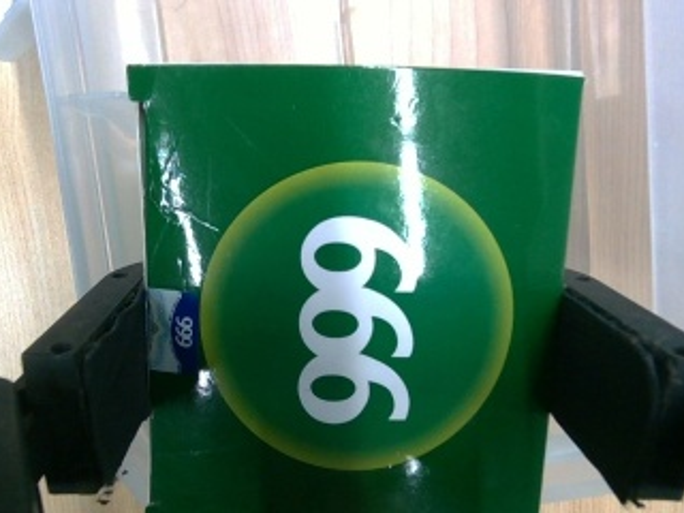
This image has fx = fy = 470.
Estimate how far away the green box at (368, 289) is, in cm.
8.0
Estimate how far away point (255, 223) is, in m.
0.075
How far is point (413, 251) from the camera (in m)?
0.075
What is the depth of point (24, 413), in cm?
6.3
